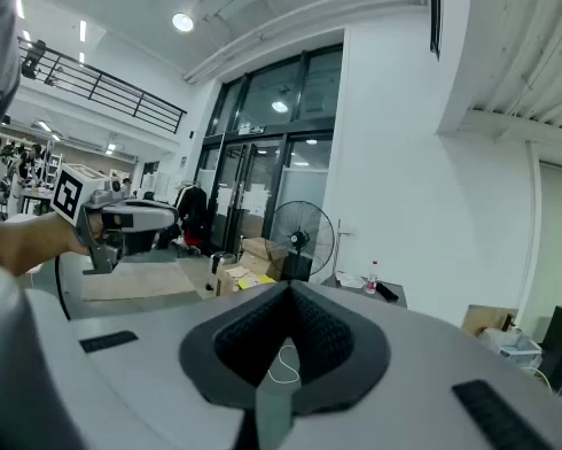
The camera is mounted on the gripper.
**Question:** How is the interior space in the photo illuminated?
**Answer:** The space is brightly lit, with artificial lights visible on the ceiling.

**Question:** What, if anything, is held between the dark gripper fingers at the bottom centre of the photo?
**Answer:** The gripper does not appear to be holding anything.

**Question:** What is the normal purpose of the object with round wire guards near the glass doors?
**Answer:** It is a fan, which is normally used to circulate air and cool people or a room.

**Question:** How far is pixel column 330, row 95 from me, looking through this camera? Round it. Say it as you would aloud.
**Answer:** Two hundred twenty-five centimetres

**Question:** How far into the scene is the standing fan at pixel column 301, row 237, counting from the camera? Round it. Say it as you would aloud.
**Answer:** One hundred seventy-six centimetres

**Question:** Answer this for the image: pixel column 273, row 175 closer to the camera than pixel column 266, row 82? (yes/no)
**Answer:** Yes

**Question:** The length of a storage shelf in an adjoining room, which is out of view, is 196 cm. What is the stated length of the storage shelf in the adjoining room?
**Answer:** 196 cm

